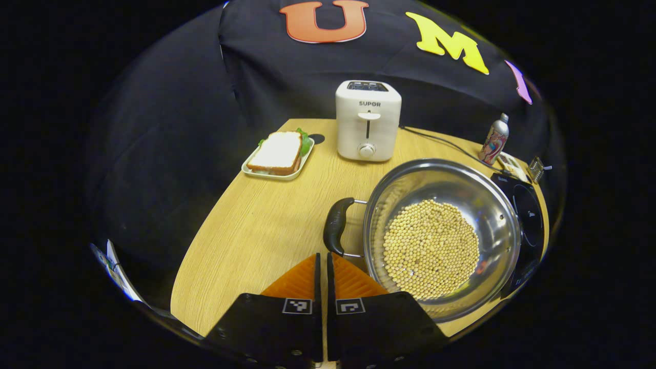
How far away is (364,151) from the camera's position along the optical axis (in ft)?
0.946

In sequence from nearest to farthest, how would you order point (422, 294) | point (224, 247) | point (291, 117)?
point (422, 294) < point (224, 247) < point (291, 117)

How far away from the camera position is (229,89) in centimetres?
40.6

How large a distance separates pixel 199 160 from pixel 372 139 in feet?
1.778

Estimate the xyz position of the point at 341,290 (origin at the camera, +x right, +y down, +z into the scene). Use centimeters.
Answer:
(0.9, 7.3, 8.3)

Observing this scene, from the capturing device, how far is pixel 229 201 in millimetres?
272

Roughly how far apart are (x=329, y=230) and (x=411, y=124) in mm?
541

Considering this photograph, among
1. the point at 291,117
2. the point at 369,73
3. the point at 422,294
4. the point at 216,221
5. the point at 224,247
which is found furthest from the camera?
the point at 291,117

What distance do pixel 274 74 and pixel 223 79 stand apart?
0.620 feet

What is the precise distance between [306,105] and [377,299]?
1.972ft

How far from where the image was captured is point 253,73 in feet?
1.344

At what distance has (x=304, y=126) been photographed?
1.494ft

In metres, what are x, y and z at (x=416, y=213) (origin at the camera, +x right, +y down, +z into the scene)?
(0.143, 0.047, 0.229)

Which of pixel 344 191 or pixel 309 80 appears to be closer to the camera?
pixel 344 191

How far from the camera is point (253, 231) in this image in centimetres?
22.8

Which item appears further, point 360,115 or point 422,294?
point 360,115

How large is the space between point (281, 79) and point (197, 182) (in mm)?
510

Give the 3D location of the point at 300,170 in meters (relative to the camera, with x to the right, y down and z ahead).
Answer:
(-0.049, -0.036, 0.296)

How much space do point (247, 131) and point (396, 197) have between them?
1.866 ft

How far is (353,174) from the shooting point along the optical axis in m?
0.304

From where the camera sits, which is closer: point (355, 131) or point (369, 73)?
point (355, 131)

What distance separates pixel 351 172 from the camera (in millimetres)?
307

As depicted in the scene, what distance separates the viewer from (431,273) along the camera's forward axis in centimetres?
15.9
